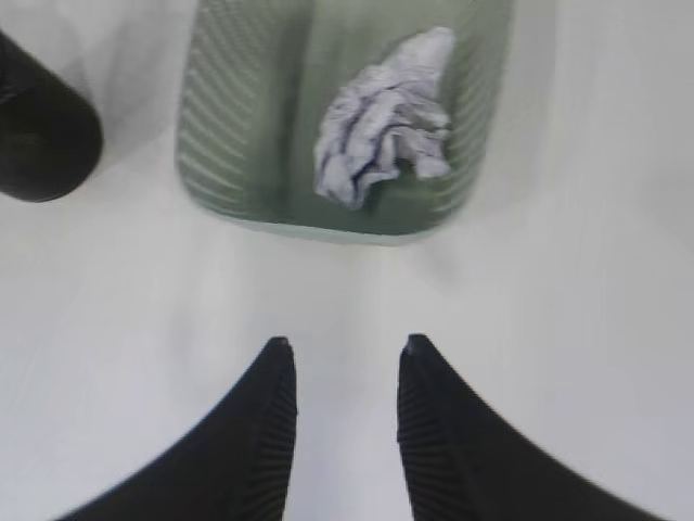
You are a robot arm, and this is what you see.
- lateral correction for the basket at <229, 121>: left
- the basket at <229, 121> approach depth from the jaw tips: 21 cm
